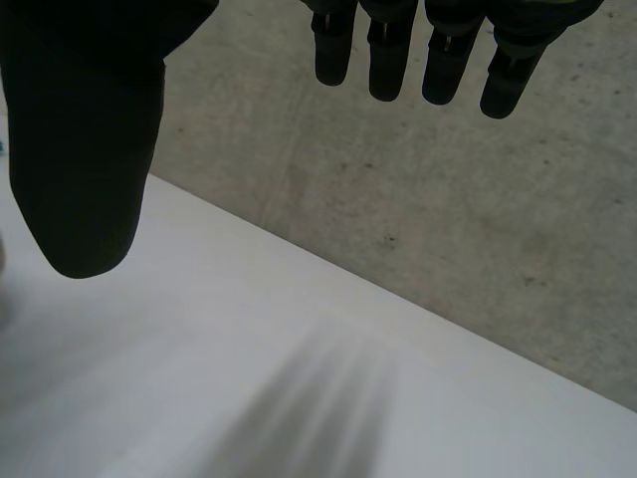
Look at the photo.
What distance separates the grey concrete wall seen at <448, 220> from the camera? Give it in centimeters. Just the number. 57.9
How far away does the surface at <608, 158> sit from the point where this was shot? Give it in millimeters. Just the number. 497
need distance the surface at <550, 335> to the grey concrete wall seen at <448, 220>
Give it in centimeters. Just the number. 21.8
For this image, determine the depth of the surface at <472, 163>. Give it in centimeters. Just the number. 55.4
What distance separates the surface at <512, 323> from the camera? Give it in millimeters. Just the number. 574
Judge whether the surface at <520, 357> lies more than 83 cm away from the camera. No
